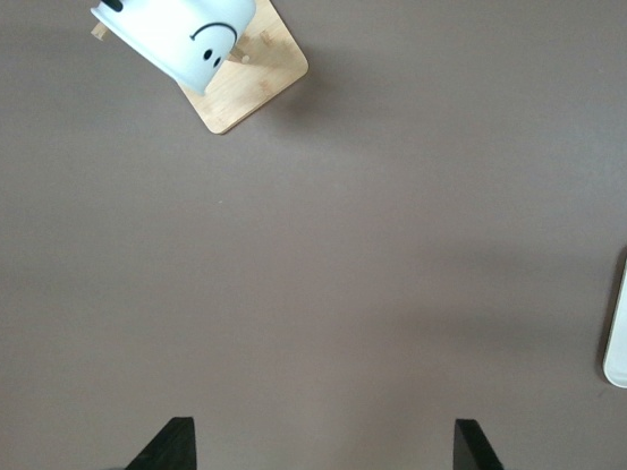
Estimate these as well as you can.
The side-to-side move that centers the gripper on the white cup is 11.0 cm to the left.
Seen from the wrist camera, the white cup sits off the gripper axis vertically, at 22.1 cm up.
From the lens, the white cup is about 31.4 cm away.
